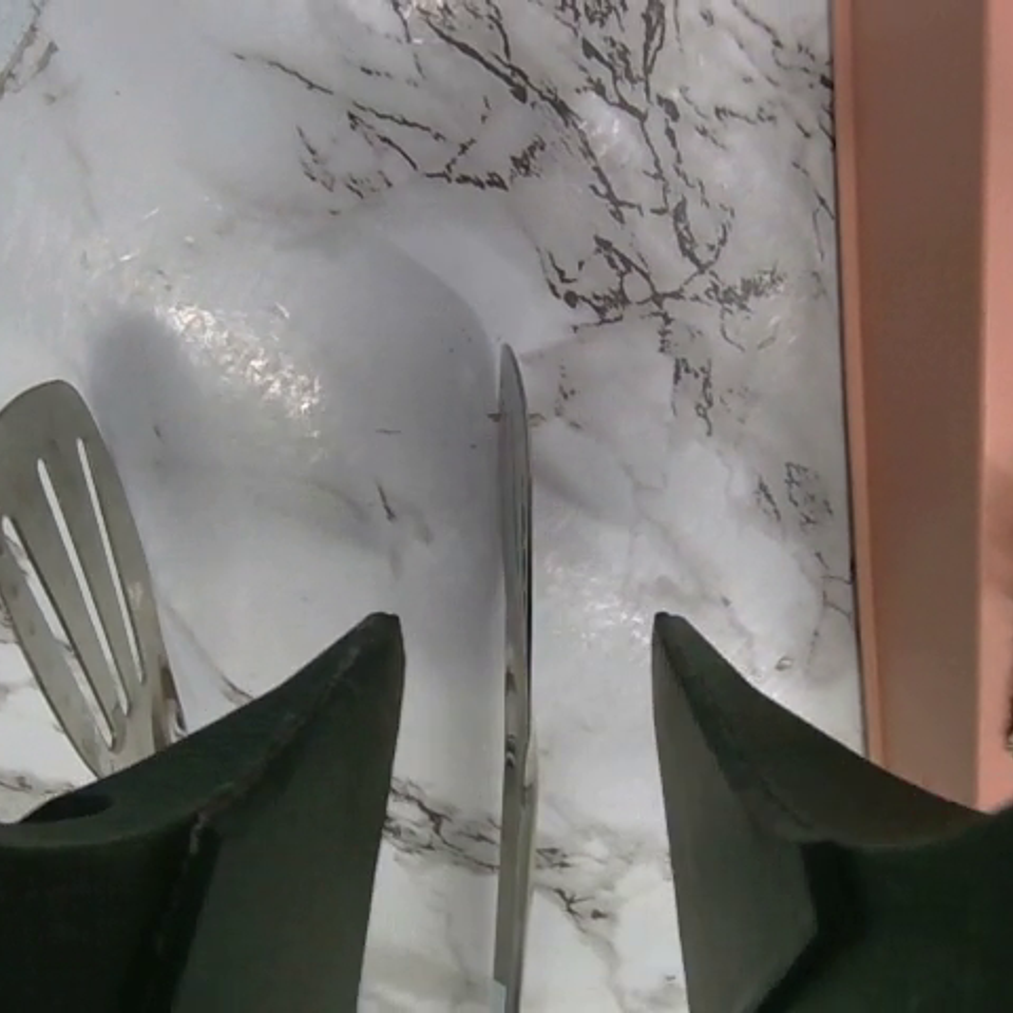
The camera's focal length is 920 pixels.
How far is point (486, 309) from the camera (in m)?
0.15
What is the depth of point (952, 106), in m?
0.11
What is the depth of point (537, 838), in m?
0.20
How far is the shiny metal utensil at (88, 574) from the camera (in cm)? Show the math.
Physical span ≈ 2.5 cm
Endpoints: (4, 603), (144, 556)
Apparent span = √((144 - 4)² + (603 - 556)²) = 148 px
Distance from the camera = focal length · physical span / apparent span = 920 · 2.5 / 148 = 15.5 cm
